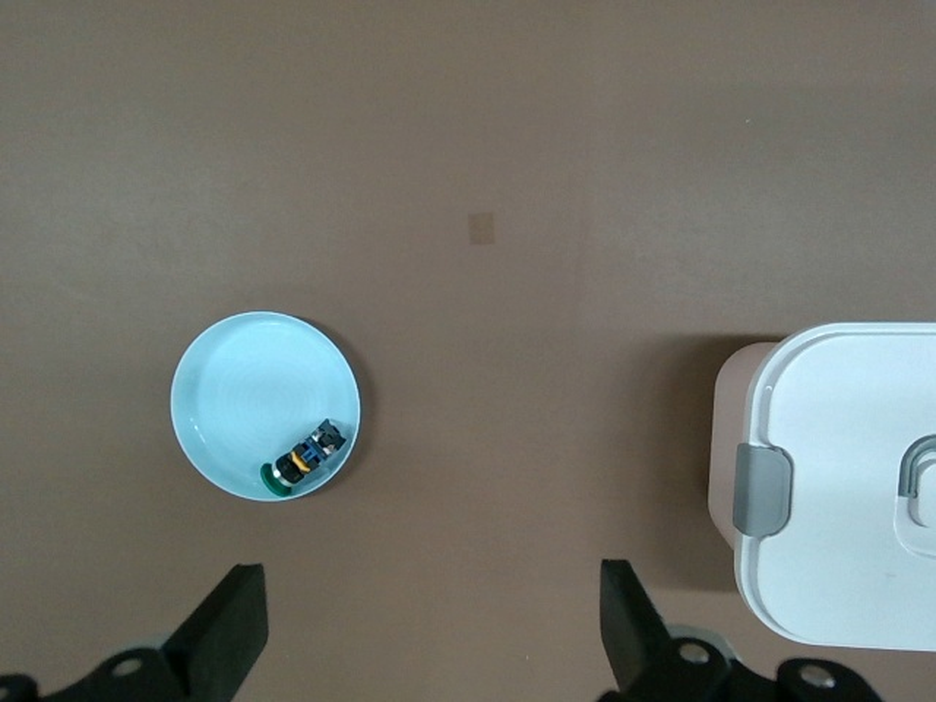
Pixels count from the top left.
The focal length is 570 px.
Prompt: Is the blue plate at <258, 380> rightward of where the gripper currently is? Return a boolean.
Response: false

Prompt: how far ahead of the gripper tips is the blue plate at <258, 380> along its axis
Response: around 15.6 inches

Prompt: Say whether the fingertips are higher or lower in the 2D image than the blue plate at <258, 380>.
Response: lower

